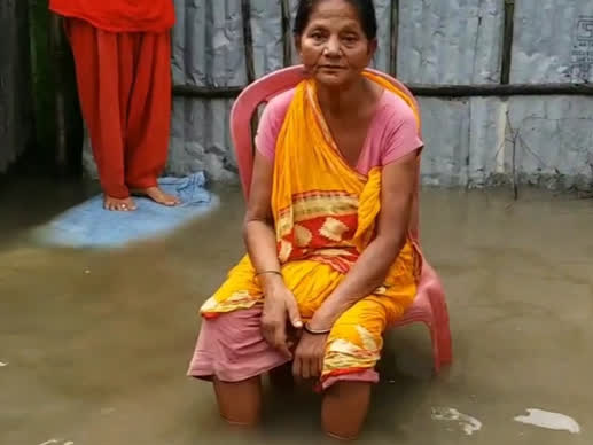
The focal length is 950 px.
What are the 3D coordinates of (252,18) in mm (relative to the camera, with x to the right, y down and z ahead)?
(-218, -1020, 4737)

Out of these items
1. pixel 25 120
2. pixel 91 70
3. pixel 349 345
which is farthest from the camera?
pixel 25 120

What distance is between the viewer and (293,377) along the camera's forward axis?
270 cm

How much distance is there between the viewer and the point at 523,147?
4.81 meters

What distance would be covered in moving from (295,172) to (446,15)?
2.49m

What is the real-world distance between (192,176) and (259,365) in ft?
8.58

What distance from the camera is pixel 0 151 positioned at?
4854mm

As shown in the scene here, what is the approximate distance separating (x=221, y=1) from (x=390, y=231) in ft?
8.69

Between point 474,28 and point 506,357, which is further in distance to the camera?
point 474,28

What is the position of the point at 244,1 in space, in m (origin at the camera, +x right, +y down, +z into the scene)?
(-0.26, -1.10, 4.70)

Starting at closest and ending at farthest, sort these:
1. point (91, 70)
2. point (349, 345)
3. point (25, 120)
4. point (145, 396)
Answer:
point (349, 345)
point (145, 396)
point (91, 70)
point (25, 120)

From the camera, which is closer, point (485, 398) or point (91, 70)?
point (485, 398)

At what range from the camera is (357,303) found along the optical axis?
2.39m

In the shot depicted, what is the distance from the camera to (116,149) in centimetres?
444

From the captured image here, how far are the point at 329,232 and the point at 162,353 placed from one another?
0.78 metres

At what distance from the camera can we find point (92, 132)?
177 inches

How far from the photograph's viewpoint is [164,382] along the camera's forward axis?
2.77m

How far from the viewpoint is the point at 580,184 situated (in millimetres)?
4827

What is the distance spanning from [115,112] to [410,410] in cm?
238

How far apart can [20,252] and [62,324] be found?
2.72ft

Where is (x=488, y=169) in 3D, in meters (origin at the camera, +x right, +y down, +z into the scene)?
(0.99, -0.28, 4.86)

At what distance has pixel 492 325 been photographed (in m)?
3.18

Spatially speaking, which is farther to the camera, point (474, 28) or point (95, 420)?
point (474, 28)
